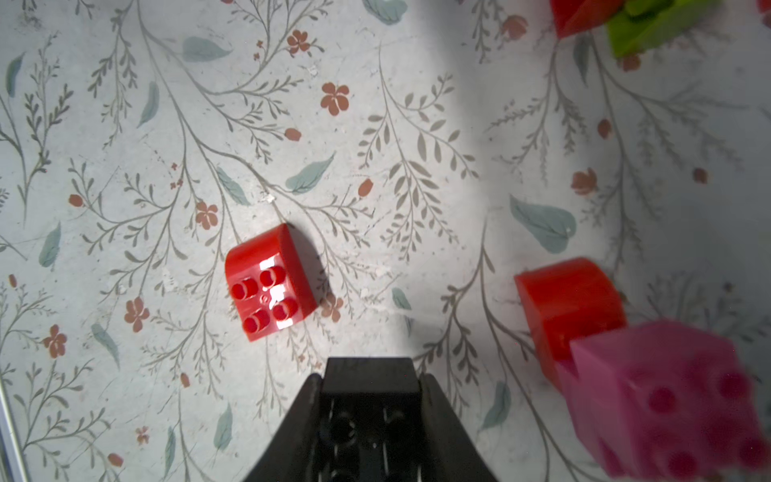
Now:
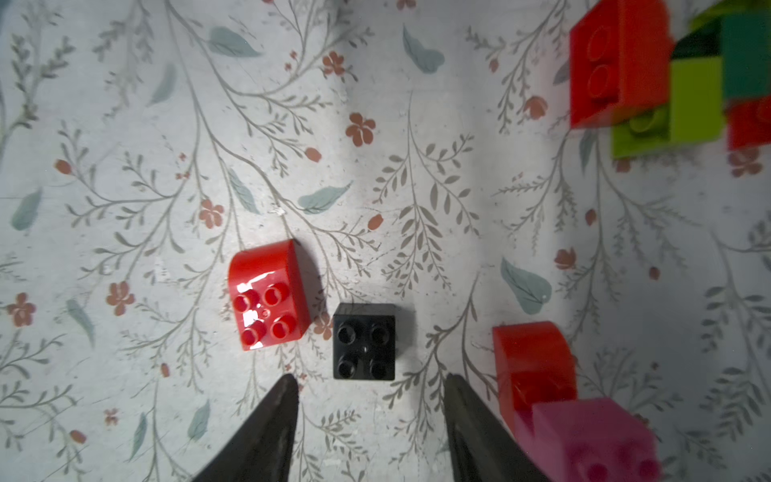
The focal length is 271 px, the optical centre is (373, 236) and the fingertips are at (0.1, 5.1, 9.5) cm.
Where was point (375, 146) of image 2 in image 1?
[352, 110]
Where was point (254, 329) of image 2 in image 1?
[256, 317]
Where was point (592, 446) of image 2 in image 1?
[651, 368]
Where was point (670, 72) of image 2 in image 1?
out of view
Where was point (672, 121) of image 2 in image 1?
out of view
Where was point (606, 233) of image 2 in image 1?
[628, 142]
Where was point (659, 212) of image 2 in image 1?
[688, 104]
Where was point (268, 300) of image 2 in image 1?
[264, 284]
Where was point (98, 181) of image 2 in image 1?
[105, 206]
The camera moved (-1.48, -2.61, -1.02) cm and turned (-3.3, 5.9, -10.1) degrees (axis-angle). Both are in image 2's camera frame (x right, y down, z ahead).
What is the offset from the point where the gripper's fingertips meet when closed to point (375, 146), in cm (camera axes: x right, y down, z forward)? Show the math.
Match in image 1: (352, 110)
Lens distortion: small
With the camera's turn undone = (352, 110) rotated by (3.3, -5.9, 10.1) degrees = (348, 85)
Shift in y = 85 - 146 = -61 px
Pixels from centre = 85 - 236 = -151 px
Depth = (focal length * move down - pixels from centre * move ahead) / shift = (271 * (-2.61) - (-151) * (-1.02)) / (-61) = (-707.31 - 154.02) / (-61) = -861.33 / (-61) = 14.1 cm
Right of the camera ~ 0.1 cm
Down from the camera ~ -4.4 cm
Offset = (right, down, depth) - fingertips = (0.1, -4.4, 14.1) - (0.1, 5.1, 9.5) = (0.0, -9.5, 4.6) cm
Is that point where the fingertips would close? no
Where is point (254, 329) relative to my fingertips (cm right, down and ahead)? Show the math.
Match in image 1: (256, 317)
Lens distortion: small
With the camera's turn undone = (256, 317) rotated by (3.3, -5.9, 10.1) degrees = (211, 279)
Shift in y = 279 - 329 = -50 px
Pixels from centre = 279 - 236 = 43 px
Depth = (focal length * move down - pixels from centre * move ahead) / shift = (271 * (-2.61) - 43 * (-1.02)) / (-50) = (-707.31 - (-43.86)) / (-50) = -663.45 / (-50) = 13.3 cm
Right of the camera ~ -5.8 cm
Down from the camera ~ 4.3 cm
Offset = (right, down, depth) - fingertips = (-5.8, 4.3, 13.3) - (0.1, 5.1, 9.5) = (-5.9, -0.8, 3.8) cm
Is that point where the fingertips would close? no
